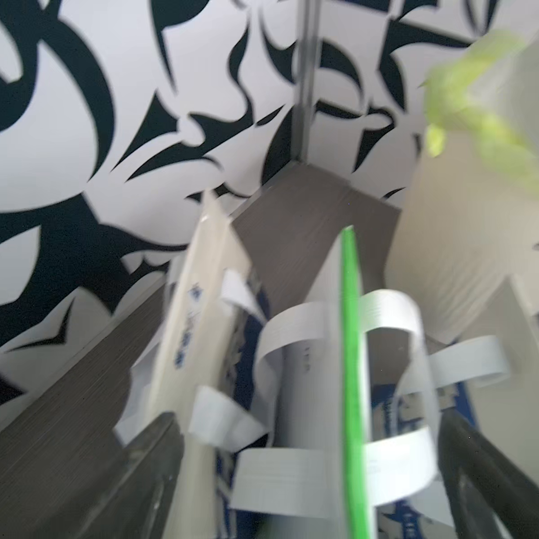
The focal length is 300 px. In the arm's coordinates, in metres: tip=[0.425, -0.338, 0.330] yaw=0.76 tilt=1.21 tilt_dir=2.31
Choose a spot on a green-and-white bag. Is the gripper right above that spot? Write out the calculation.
Green-and-white bag: pixel (350, 373)
Spot straight below the gripper: (293, 477)
Gap right in the picture ≈ 0.027 m
Gap up in the picture ≈ 0.035 m
Picture right, in the arm's axes = (cos(yaw), sin(yaw)) = (cos(0.76), sin(0.76)) = (0.725, 0.689)
Picture up, in the arm's axes = (-sin(yaw), cos(yaw)) = (-0.689, 0.725)
Move = gap right · picture right + gap up · picture up = 0.027 · (0.725, 0.689) + 0.035 · (-0.689, 0.725) = (-0.005, 0.044) m
New position = tip + move = (0.425, -0.338) + (-0.005, 0.044) = (0.420, -0.294) m
Length of the move = √((-0.005)² + 0.044²) = 0.044 m
Lined up (within 0.02 m)? 0.044 ≥ 0.02, so no
